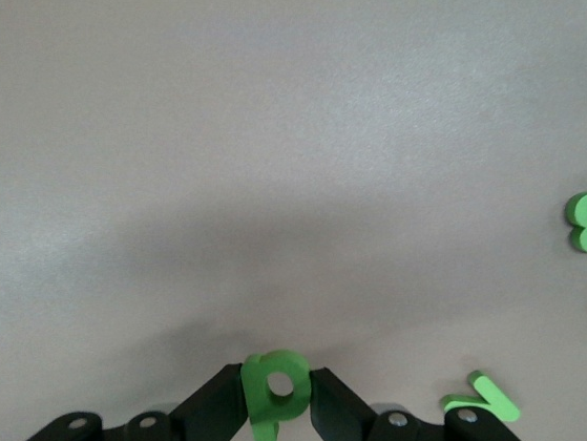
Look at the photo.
Pixel (126, 214) is how far from pixel (413, 117), in meters?
=> 0.148
How far does the camera sit from pixel (126, 214), in meters?
=> 0.206
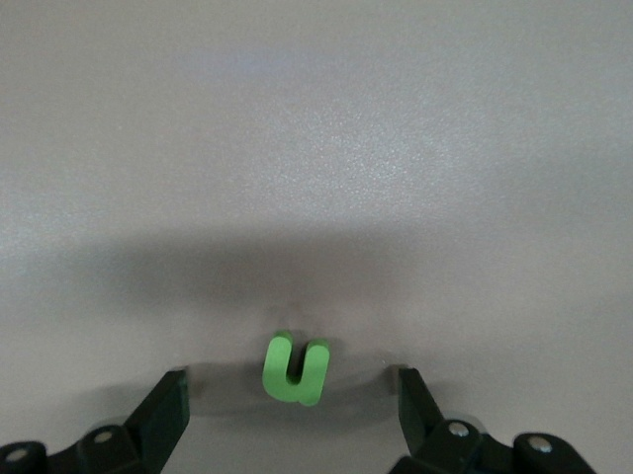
Pixel (288, 72) is how far from pixel (187, 343), in meters?
=> 0.113
How far does the camera sit from pixel (117, 458), in meters?
=> 0.093
